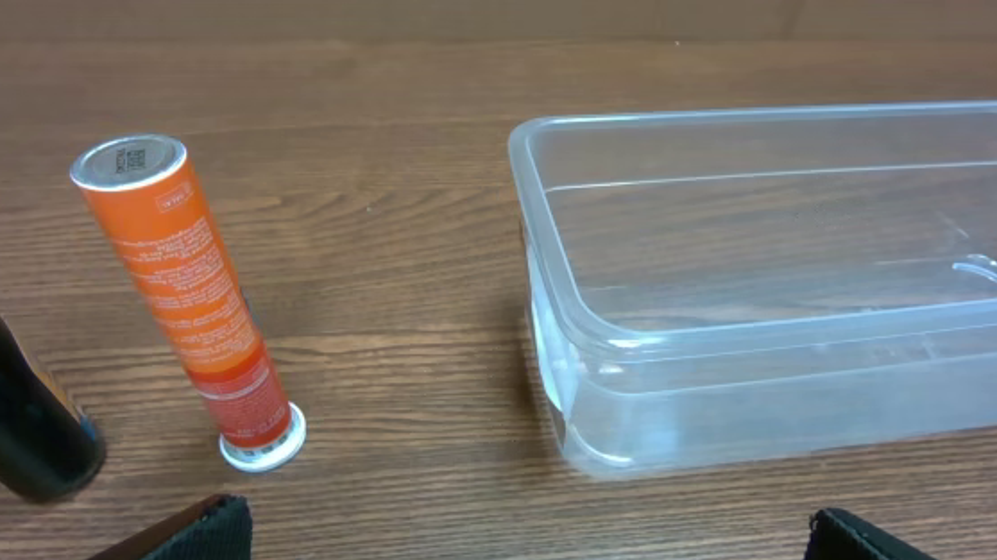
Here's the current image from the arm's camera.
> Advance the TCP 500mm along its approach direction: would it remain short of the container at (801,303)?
no
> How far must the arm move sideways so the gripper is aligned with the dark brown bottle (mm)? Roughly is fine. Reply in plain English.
175mm left to line up with the dark brown bottle.
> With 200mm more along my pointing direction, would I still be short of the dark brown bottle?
no
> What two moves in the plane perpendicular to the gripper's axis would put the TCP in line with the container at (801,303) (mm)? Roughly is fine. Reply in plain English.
To line the gripper up with the container at (801,303) in its own frame, it should move 152mm right and 59mm down.
